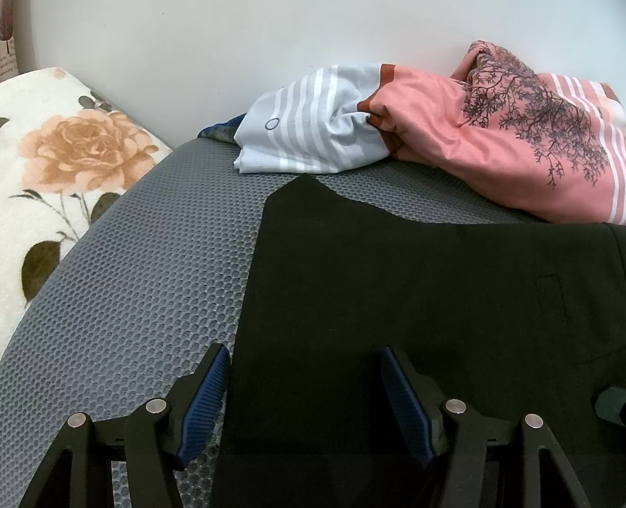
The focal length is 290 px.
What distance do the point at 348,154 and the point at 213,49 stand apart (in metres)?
0.26

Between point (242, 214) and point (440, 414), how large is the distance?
0.18 m

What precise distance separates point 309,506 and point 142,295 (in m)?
0.14

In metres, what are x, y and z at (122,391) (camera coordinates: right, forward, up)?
(-0.093, 0.108, -0.066)

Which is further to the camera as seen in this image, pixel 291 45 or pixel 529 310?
pixel 291 45

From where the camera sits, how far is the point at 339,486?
7.9 centimetres

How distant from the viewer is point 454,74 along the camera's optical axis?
10.55 inches

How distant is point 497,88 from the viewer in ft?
0.68

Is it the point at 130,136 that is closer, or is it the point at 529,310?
the point at 529,310

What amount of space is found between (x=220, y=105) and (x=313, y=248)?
0.34 metres

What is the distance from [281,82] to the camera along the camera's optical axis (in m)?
0.34

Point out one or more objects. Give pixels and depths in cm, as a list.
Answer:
- pants (420, 312): 12.7 cm
- mat (128, 293): 15.2 cm

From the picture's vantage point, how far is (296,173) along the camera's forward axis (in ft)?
0.85

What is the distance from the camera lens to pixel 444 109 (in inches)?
9.05

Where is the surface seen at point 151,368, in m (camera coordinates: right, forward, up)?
(-0.079, 0.119, -0.056)

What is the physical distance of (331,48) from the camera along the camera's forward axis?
0.983 feet

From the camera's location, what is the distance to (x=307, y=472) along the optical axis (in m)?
0.08

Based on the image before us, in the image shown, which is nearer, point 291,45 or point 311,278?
point 311,278
